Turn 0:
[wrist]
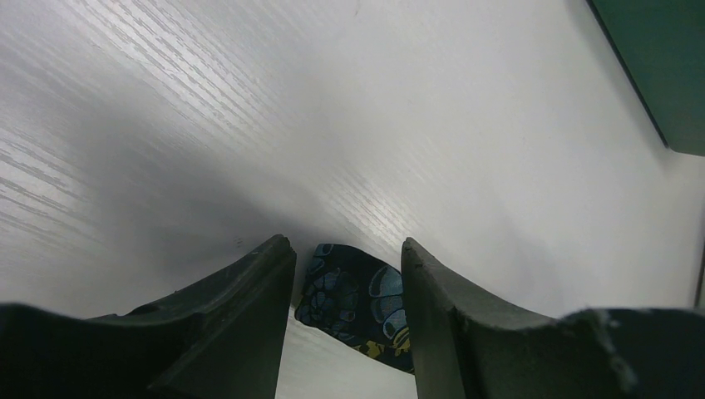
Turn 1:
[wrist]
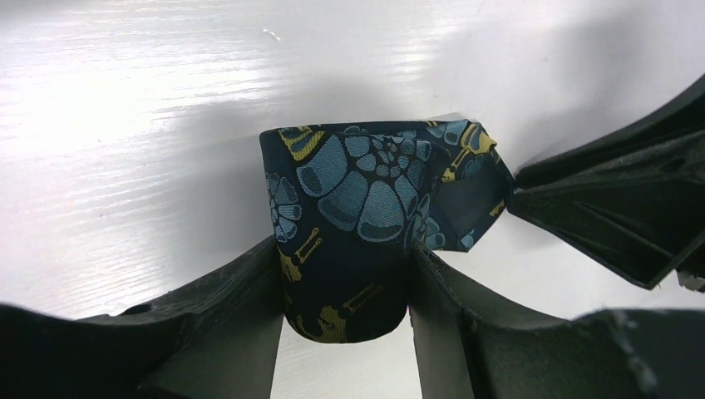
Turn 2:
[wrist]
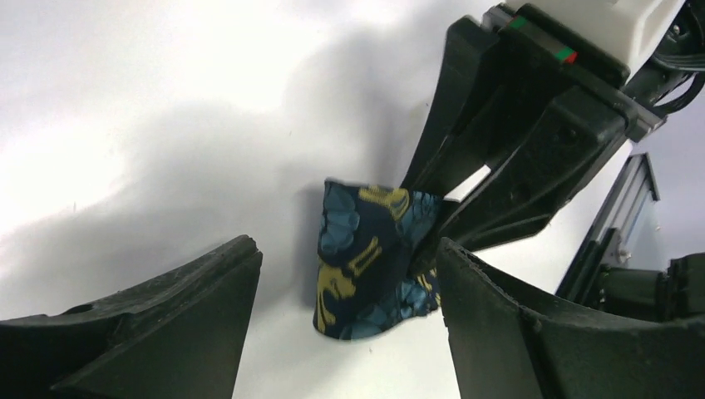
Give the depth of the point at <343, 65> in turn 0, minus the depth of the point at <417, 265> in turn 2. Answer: -2.7 cm.
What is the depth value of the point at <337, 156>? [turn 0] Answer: 16.1 cm.
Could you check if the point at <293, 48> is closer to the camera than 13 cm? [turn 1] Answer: Nope.
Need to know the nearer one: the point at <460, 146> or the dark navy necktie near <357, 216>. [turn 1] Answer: The dark navy necktie near <357, 216>.
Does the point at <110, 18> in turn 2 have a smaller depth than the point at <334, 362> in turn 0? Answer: Yep.
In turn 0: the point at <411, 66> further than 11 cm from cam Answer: Yep.
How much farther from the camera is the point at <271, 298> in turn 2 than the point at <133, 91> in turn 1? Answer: 3.2 cm.
